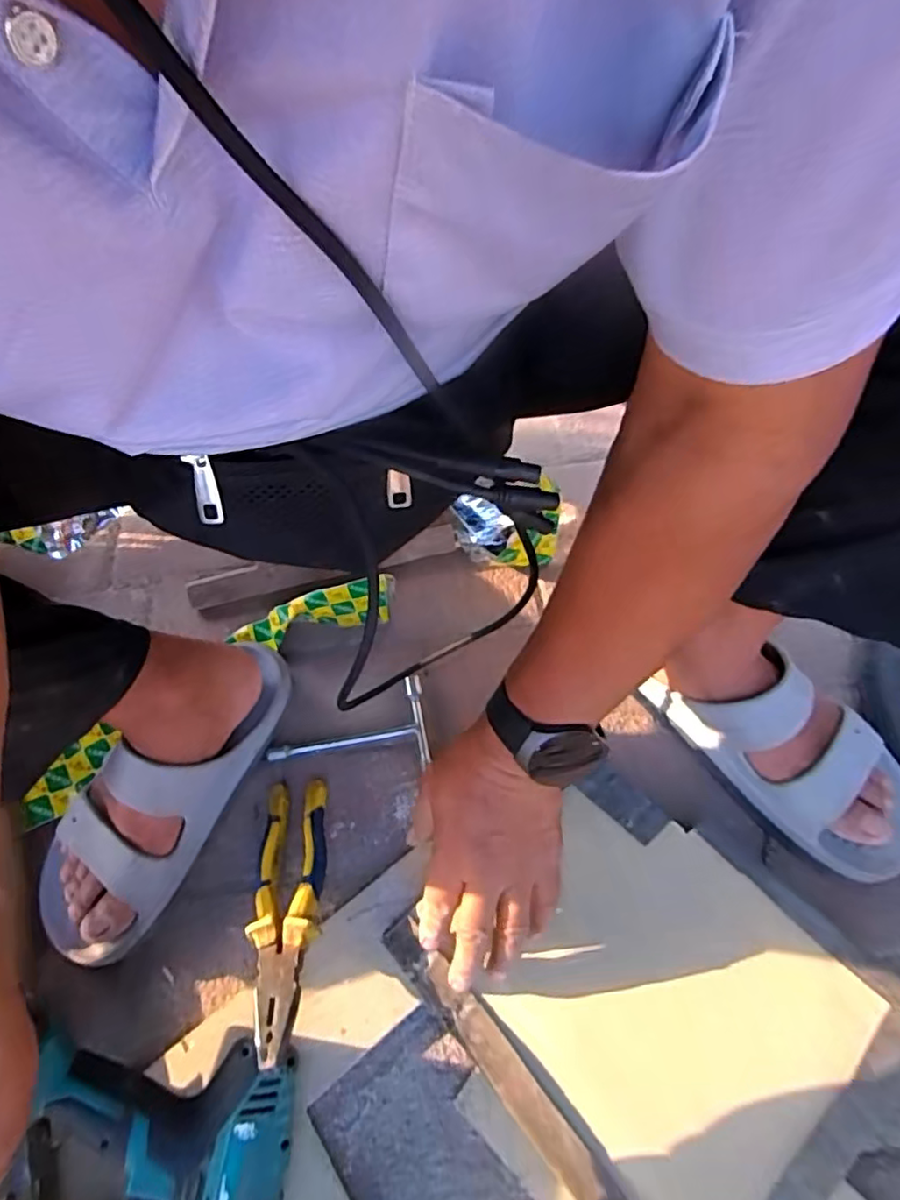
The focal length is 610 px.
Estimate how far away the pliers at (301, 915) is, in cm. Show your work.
Opposite edges: (312, 779), (261, 1071)
Physical size parallel to the image plane ~ 21.8 cm
Apparent size = sqrt((312 - 261)**2 + (1071 - 779)**2) = 296 px
Distance = focal length * physical size / apparent size = 610 * 21.8 / 296 = 44.9 cm
